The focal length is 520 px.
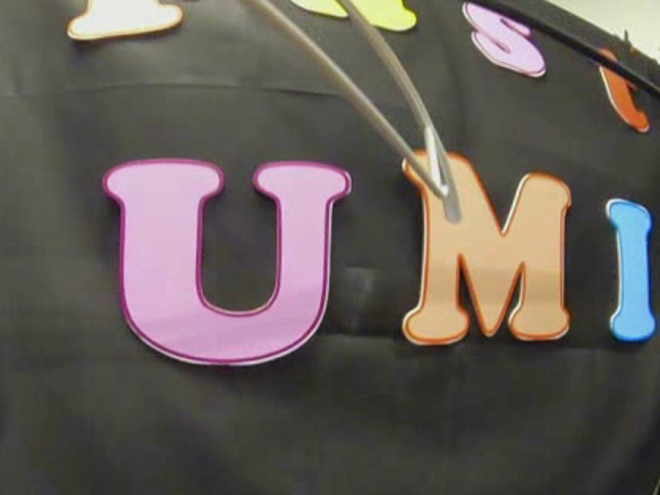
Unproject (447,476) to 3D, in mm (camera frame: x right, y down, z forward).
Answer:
(186, 351, 644)

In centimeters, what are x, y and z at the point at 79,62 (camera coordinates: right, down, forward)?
(-31.5, -31.4, 60.6)

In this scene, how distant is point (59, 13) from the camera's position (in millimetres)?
614

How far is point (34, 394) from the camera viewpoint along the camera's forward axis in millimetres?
499

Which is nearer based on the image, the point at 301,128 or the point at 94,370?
the point at 94,370

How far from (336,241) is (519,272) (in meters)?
0.29

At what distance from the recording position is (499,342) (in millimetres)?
708

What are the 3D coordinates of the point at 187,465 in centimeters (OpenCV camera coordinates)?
(-16.7, 30.1, 54.4)

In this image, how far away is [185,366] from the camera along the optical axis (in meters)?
0.57

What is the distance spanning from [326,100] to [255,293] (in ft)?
1.06

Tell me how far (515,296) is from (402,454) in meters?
0.31

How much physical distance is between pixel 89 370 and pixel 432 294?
0.45 m

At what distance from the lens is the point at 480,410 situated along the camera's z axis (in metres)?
0.68

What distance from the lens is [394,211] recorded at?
0.69m

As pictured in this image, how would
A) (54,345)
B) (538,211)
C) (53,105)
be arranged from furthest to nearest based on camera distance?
(538,211) → (53,105) → (54,345)

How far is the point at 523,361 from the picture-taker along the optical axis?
0.72 m

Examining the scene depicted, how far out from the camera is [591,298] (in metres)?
0.79

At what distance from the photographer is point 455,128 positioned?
0.76 meters

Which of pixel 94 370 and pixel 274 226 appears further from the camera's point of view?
pixel 274 226

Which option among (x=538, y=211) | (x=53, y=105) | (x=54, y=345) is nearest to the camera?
(x=54, y=345)

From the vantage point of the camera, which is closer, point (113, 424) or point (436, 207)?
point (113, 424)

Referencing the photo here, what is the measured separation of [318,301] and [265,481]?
27.0 centimetres

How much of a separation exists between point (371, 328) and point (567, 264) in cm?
38.0
